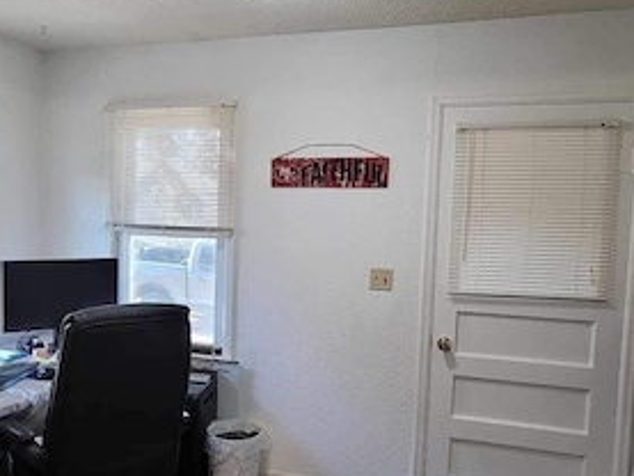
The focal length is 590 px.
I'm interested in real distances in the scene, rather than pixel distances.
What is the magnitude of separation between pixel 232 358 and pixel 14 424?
1.25 metres

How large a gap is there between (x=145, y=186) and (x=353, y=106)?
122 cm

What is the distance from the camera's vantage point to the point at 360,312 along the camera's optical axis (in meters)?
3.01

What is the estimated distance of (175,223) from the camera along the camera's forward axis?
3.20 meters

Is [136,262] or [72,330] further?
[136,262]

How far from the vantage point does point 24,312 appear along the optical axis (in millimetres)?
2796

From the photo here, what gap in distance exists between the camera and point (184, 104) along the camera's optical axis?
10.4 feet

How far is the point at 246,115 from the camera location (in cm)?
311

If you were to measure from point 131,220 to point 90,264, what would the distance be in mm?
373

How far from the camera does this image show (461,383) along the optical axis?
9.55 ft

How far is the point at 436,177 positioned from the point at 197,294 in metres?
1.42

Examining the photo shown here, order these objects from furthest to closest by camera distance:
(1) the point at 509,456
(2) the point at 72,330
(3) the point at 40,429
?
(1) the point at 509,456 > (3) the point at 40,429 > (2) the point at 72,330

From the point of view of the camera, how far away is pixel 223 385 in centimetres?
319

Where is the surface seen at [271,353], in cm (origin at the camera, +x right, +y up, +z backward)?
(-26, -63, -312)

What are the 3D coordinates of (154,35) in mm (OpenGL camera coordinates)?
(-863, 1047, -3060)

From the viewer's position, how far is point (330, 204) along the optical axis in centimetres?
303

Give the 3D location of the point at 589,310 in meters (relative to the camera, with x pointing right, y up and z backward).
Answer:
(1.21, -0.33, -2.76)

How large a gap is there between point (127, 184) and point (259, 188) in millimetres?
782

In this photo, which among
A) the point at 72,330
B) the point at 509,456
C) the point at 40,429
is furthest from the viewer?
the point at 509,456

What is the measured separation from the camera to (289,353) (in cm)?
310

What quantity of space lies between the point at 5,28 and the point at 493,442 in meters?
3.18

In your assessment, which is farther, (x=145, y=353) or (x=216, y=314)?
(x=216, y=314)

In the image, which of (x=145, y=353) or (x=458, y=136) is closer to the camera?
(x=145, y=353)
